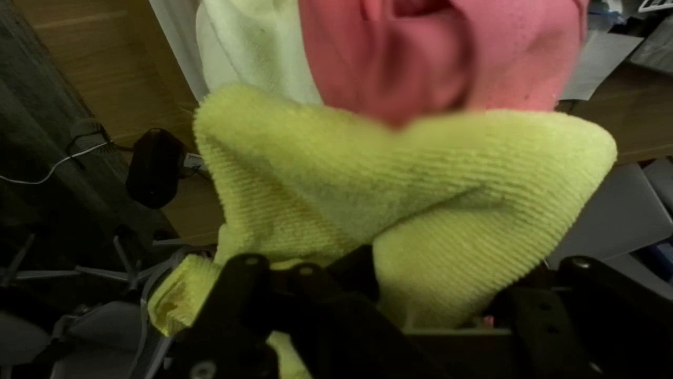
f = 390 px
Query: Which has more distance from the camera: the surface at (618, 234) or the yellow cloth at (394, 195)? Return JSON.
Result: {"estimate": "surface at (618, 234)"}
